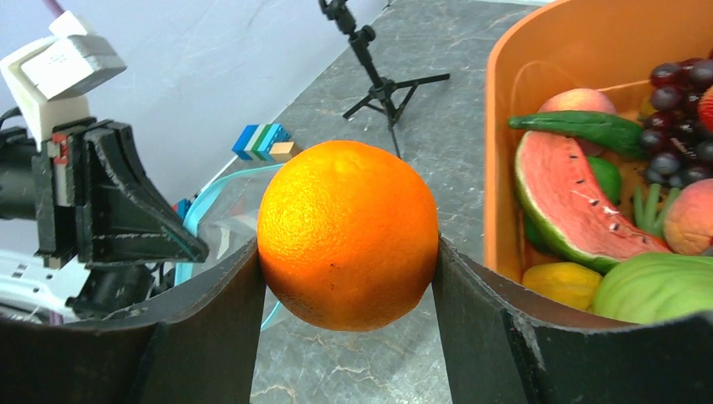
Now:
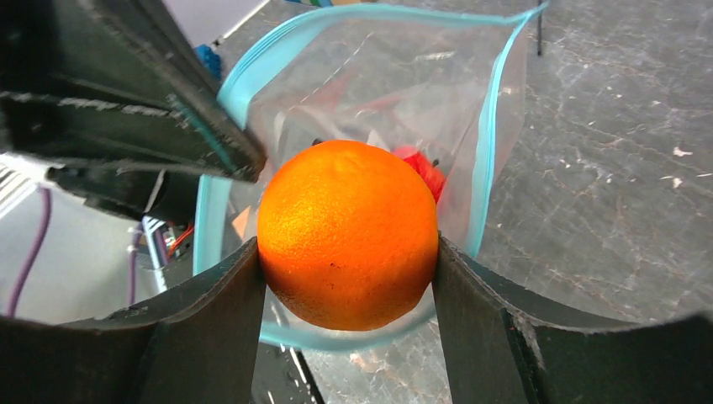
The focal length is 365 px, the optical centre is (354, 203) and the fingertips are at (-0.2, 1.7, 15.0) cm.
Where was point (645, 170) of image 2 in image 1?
[471, 232]
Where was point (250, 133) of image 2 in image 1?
[199, 238]
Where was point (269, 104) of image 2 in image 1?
[209, 222]
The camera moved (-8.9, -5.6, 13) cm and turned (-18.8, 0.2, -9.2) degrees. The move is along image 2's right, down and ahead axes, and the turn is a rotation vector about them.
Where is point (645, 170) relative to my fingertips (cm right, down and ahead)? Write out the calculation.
In image 1: (471, 232)
Lens distortion: small
With the camera's turn undone = (471, 232) rotated by (18.8, -0.2, 9.2) degrees = (475, 130)
Shift in x = 475 - 645 = -170 px
Pixels from centre = 475 - 354 = 121 px
Depth = (focal length · move right - pixels from centre · move ahead) / shift = (365 · (-8.9) - 121 · 13) / (-170) = (-3248.5 - 1573) / (-170) = -4821.5 / (-170) = 28.4 cm
Right of the camera ≈ 22.9 cm
Down from the camera ≈ -2.6 cm
From the fingertips = (right, down, depth) - fingertips = (22.9, -2.6, 28.4) - (-0.2, 1.7, 15.0) = (23.1, -4.3, 13.4) cm
Between the fingers? no
